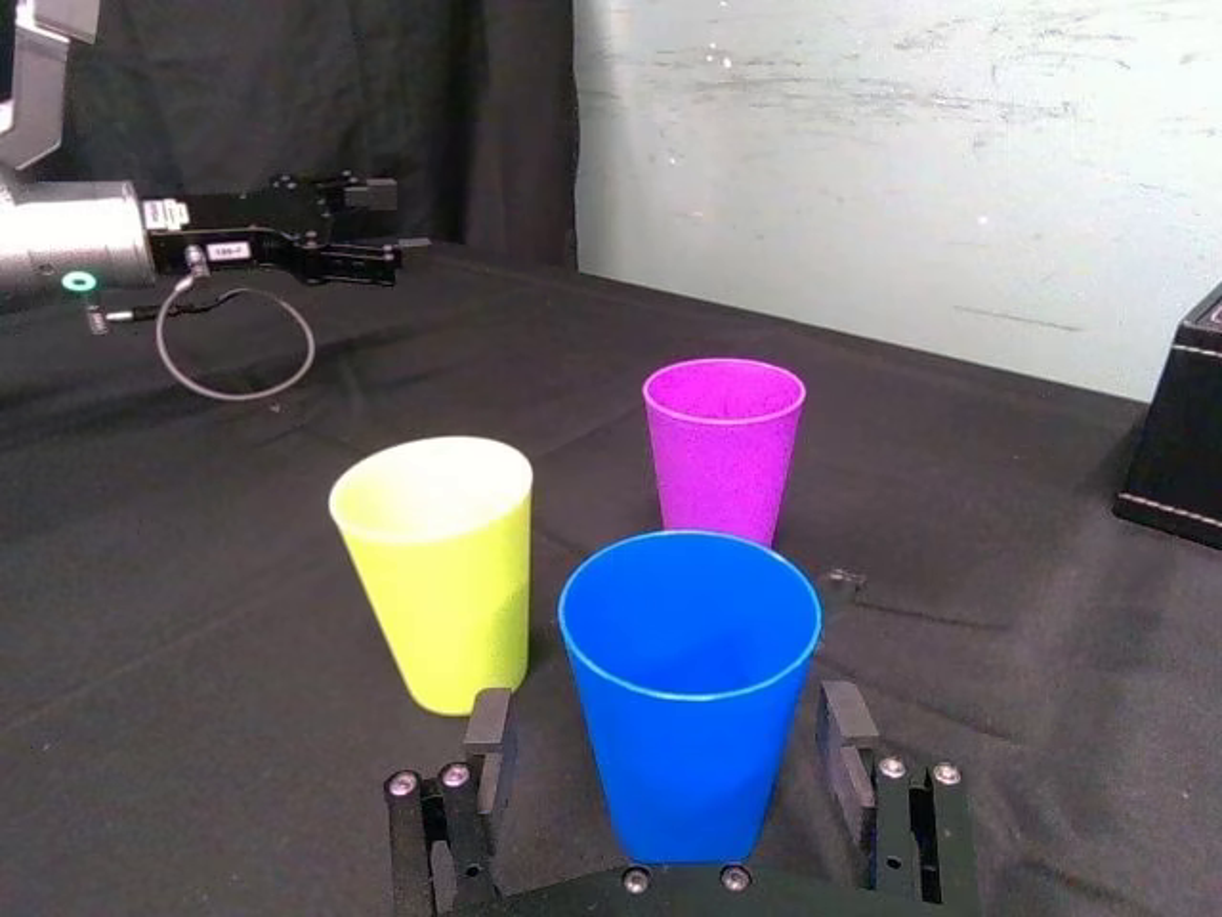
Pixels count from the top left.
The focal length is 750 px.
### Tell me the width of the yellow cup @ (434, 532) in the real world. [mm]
52

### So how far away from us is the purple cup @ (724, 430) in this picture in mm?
271

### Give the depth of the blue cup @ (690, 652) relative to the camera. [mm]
231

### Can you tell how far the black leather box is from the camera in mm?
331

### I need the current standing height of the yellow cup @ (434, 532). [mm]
83

